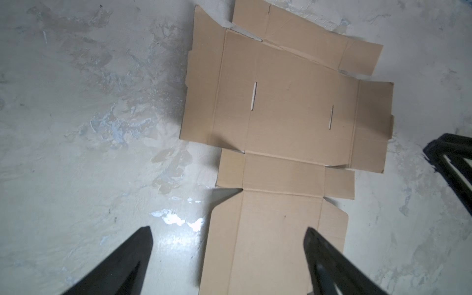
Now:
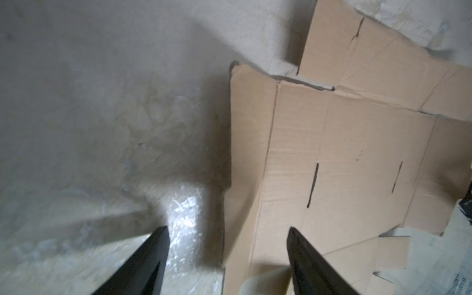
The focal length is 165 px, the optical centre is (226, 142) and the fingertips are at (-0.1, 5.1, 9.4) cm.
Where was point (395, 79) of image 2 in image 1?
[308, 44]
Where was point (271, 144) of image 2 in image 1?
[223, 60]
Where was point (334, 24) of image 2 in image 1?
[252, 4]
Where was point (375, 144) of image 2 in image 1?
[301, 84]
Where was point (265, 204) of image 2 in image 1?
[220, 96]
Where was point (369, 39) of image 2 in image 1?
[277, 15]
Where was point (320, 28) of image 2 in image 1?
[243, 5]
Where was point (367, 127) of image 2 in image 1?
[292, 70]
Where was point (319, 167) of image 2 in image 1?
[257, 85]
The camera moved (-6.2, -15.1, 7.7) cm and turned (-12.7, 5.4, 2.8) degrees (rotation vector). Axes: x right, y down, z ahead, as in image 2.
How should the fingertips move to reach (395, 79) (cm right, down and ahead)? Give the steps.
Match in image 1: (308, 44)
Lens distortion: small
Corrected for the turn = (308, 44) rotated by (12.7, -5.4, -2.8) degrees = (296, -12)
Shift in x = 296 − 395 = -99 px
Pixels from centre = 296 − 226 = 70 px
Depth = (focal length × move right − pixels from centre × move ahead) ÷ shift = (165 × (-6.2) − 70 × 7.7) ÷ (-99) = (-1023 − 539) ÷ (-99) = -1562 ÷ (-99) = 15.8 cm
Right of the camera ≈ 16.2 cm
Down from the camera ≈ -5.7 cm
From the fingertips = (right, down, depth) − fingertips = (16.2, -5.7, 15.8) − (-0.1, 5.1, 9.4) = (16.3, -10.8, 6.4) cm
Between the fingers? no
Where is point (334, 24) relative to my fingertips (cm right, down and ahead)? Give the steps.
Match in image 1: (252, 4)
Lens distortion: small
Corrected for the turn = (252, 4) rotated by (12.7, -5.4, -2.8) degrees = (231, -73)
Shift in x = 231 − 334 = -103 px
Pixels from centre = 231 − 226 = 5 px
Depth = (focal length × move right − pixels from centre × move ahead) ÷ shift = (165 × (-6.2) − 5 × 7.7) ÷ (-103) = (-1023 − 38.5) ÷ (-103) = -1061.5 ÷ (-103) = 10.3 cm
Right of the camera ≈ 6.8 cm
Down from the camera ≈ -6.9 cm
From the fingertips = (right, down, depth) − fingertips = (6.8, -6.9, 10.3) − (-0.1, 5.1, 9.4) = (6.9, -12.0, 0.9) cm
Between the fingers? no
